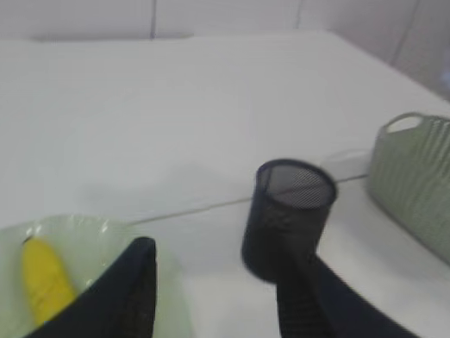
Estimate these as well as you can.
Measured along the approach axis, the fingertips are short of the banana at <49, 289> by 0.192m.
Compared with the jaws, the basket at <427, 177> is off to the right.
The in-plane displacement between the gripper axis and the banana at <49, 289> amounts to 0.139m to the left and 0.162m down.
Depth-wise, along the approach, the basket at <427, 177> lies in front of the fingers by 0.340m.
